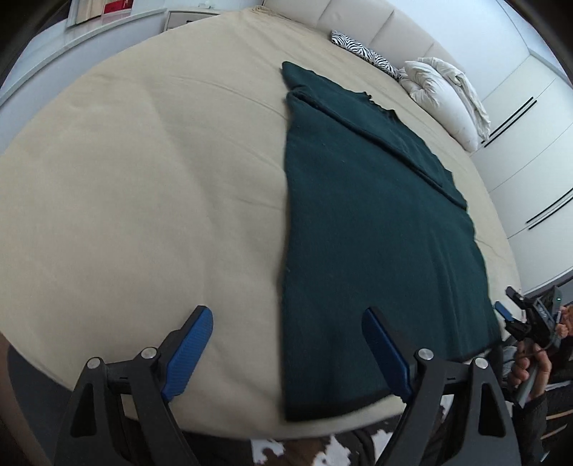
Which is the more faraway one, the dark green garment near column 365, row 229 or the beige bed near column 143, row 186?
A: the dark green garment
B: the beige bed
A
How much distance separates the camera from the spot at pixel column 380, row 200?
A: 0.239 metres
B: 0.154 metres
A
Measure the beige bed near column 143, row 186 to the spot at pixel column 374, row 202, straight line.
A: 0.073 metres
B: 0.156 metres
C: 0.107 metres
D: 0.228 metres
D
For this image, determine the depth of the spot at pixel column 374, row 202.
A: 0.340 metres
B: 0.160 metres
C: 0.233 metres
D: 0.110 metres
C
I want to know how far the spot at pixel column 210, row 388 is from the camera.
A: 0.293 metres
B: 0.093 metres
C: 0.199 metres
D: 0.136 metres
B
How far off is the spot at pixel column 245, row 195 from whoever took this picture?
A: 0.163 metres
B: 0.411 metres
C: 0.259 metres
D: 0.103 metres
A
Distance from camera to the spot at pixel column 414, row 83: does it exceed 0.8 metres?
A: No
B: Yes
B
